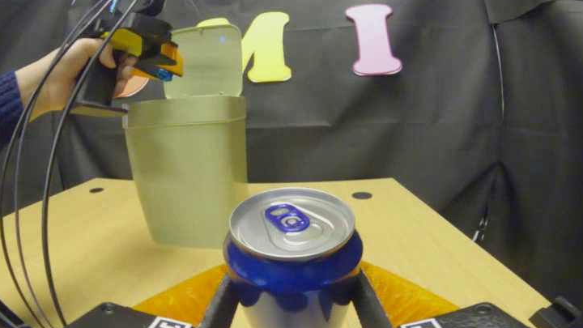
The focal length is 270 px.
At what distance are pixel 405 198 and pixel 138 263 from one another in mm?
635

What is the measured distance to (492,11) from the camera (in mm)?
539

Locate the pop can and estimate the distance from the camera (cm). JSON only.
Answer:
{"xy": [291, 271], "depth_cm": 9.5}

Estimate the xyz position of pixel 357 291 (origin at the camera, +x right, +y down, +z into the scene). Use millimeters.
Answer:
(33, 74, 114)

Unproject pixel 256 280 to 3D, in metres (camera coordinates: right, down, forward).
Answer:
(-0.015, 0.055, 0.097)

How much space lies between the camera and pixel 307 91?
800mm

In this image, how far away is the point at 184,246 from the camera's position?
0.439 m

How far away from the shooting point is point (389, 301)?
91 millimetres

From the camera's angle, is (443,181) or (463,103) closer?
(463,103)

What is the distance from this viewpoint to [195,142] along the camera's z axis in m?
0.381

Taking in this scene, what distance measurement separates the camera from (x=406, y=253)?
38.7 centimetres

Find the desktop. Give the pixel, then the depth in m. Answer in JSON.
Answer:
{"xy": [118, 240], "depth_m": 0.428}

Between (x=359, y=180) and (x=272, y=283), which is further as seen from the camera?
(x=359, y=180)

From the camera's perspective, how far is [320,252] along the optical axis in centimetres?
9.6

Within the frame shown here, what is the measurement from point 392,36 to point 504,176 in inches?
26.46

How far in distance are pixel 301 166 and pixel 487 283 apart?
67.5 centimetres

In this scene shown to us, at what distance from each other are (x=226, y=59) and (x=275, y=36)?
0.372 meters

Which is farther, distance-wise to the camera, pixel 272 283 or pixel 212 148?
pixel 212 148

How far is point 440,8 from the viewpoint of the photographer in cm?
63.0
